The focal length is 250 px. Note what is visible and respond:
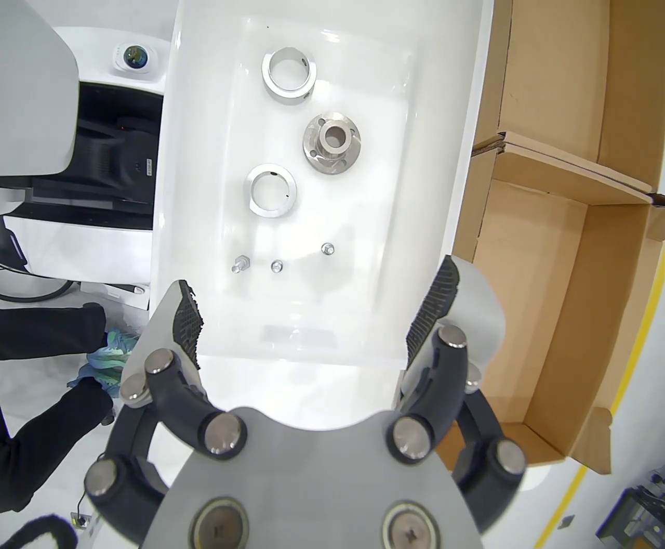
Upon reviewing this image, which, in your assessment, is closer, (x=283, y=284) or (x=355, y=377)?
(x=283, y=284)

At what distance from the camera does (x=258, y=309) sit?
26.4 centimetres

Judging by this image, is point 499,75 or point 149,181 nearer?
point 499,75

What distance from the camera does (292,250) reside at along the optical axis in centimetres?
25.7

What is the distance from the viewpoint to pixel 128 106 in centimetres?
54.3

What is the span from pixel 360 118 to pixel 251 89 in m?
0.107

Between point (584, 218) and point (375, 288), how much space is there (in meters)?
0.287

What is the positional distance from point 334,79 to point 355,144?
6.7cm

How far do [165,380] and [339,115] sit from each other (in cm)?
24.3

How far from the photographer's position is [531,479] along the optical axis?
1.151ft

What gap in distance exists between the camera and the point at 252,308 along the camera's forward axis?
26.4 cm

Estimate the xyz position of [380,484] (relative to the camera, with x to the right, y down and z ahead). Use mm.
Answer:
(13, 46, 49)

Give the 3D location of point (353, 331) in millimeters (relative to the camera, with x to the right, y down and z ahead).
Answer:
(38, 74, 277)

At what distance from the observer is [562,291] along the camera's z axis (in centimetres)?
29.6

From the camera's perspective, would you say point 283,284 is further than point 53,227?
No

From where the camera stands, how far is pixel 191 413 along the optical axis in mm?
65

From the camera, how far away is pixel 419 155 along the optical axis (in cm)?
25.2
